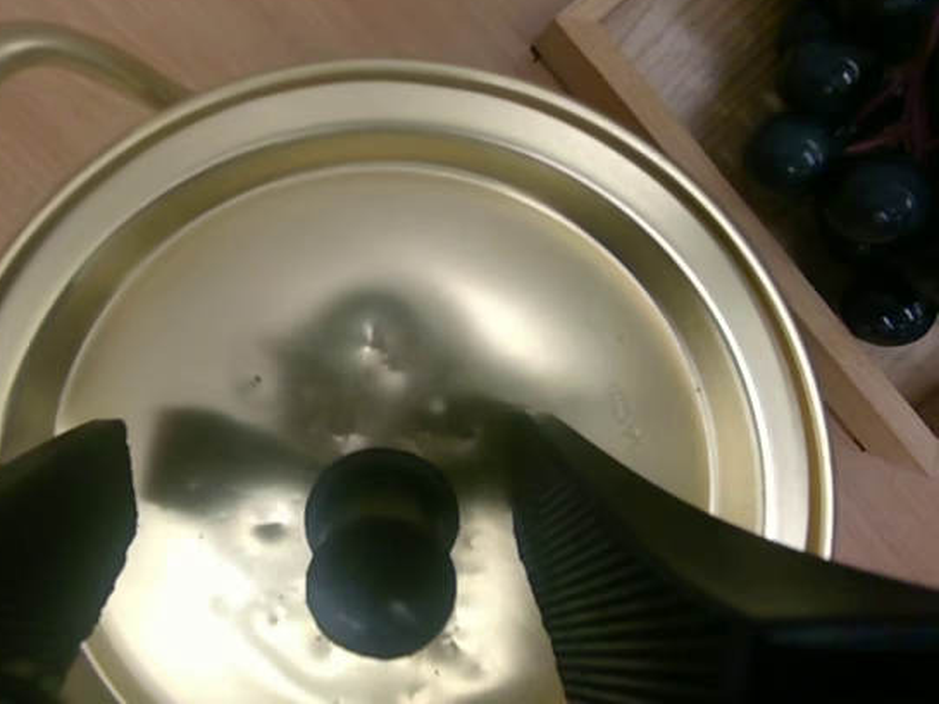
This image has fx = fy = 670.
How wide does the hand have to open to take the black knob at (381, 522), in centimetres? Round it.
2 cm
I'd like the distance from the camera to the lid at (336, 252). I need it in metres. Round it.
0.13 m, roughly.
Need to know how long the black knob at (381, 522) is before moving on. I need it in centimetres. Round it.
Roughly 4 cm at its longest.
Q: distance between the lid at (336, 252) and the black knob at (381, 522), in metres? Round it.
approx 0.05 m
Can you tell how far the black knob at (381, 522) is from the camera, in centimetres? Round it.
Close to 10 cm.
